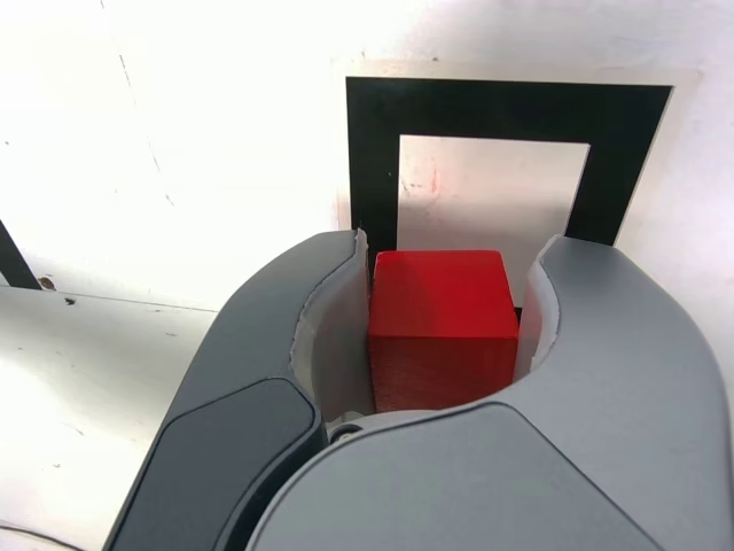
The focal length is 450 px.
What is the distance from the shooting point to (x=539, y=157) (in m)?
0.147

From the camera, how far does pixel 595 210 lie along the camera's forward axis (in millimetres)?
154

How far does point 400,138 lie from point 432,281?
5.2cm

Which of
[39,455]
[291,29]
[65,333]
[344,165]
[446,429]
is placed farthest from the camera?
[39,455]

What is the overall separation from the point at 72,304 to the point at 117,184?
0.091 metres

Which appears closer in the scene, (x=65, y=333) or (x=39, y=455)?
(x=65, y=333)

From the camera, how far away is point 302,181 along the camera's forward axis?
0.168 metres

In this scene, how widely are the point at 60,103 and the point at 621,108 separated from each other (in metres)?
0.195

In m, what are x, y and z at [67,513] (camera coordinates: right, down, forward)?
(-0.284, 0.228, 0.425)

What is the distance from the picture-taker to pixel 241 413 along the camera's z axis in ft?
0.232

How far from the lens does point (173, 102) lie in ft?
0.520

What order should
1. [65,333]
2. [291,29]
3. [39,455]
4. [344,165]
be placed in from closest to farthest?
[291,29] → [344,165] → [65,333] → [39,455]

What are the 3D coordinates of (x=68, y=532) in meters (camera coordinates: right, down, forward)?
(-0.304, 0.263, 0.457)

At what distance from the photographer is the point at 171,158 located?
0.172 m

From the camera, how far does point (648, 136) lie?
0.137 m

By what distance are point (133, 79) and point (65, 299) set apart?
137mm

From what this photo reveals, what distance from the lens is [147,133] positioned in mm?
168

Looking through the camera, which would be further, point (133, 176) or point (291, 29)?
point (133, 176)

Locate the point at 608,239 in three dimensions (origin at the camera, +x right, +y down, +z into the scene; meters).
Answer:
(0.088, -0.013, 0.160)

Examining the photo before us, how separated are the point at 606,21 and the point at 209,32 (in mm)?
118

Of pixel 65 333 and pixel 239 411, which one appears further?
pixel 65 333

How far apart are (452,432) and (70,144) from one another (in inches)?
7.43

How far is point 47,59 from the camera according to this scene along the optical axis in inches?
6.19
